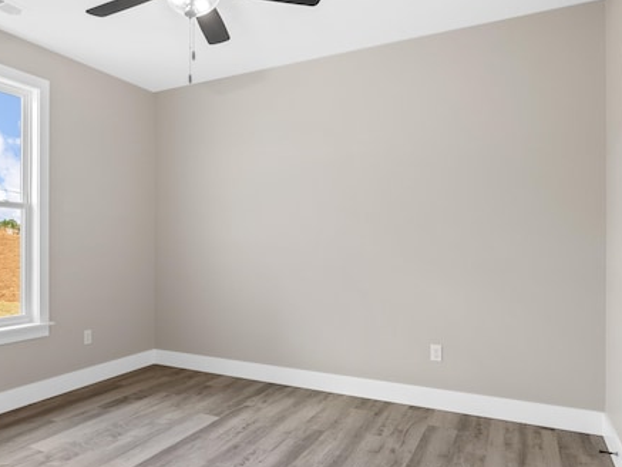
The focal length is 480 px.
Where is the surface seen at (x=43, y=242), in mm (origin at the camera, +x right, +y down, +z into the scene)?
(-2175, 75, 3672)

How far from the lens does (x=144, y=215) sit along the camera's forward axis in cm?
476

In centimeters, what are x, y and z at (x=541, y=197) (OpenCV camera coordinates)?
(155, -25, 349)

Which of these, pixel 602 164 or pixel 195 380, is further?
pixel 195 380

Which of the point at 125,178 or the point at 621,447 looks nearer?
the point at 621,447

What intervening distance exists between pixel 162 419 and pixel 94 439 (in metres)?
0.51

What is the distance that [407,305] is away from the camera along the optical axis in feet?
12.6

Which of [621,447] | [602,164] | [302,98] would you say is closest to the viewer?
[621,447]

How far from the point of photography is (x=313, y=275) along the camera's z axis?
4.19 metres

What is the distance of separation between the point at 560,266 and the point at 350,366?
5.56 feet

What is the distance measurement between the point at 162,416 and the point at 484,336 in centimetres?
239

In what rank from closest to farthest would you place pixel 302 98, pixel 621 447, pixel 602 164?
pixel 621 447 < pixel 602 164 < pixel 302 98

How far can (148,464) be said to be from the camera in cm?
264

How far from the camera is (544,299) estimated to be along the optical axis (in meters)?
3.48

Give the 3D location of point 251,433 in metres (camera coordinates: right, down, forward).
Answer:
(-0.41, 1.33, 3.16)

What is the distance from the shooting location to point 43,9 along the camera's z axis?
10.1ft

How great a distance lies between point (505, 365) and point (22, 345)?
3598mm

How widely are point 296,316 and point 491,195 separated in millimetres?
1840

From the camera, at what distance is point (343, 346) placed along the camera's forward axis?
4047 mm

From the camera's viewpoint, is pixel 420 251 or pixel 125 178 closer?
pixel 420 251

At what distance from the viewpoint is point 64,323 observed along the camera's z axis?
3.85m

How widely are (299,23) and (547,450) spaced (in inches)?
127

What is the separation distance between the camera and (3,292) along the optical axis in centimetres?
349
